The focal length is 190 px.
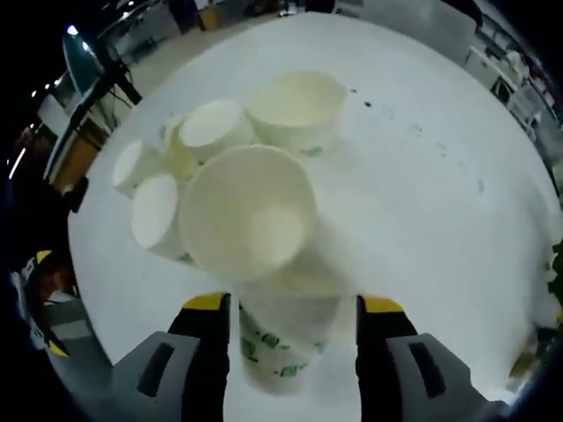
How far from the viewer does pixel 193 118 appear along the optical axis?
0.365 feet

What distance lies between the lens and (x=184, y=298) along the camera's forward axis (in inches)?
6.03

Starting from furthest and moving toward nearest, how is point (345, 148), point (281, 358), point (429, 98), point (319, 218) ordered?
point (429, 98) > point (345, 148) > point (319, 218) > point (281, 358)

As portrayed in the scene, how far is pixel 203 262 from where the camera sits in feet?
0.271

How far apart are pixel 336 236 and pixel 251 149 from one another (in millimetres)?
104

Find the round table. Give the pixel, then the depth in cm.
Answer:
[440, 185], 16.4 cm

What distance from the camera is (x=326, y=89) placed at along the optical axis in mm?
114

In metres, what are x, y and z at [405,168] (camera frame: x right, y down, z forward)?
(0.128, -0.051, 0.174)

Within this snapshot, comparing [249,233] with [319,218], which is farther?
[319,218]

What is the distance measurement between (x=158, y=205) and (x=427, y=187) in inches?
9.64

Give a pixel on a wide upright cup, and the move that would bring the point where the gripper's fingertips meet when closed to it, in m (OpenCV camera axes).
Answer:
(250, 219), offset (-0.031, -0.053, -0.039)

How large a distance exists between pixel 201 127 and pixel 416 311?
0.237 metres

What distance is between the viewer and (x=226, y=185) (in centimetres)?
9.4

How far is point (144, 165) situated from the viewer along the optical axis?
0.116 metres

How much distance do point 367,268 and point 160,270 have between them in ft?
0.696

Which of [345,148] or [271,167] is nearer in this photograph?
[271,167]

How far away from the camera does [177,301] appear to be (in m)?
0.152

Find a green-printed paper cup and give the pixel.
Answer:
[286,338]

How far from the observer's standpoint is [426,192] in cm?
16.3

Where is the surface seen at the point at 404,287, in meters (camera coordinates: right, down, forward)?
(0.105, 0.068, 0.139)
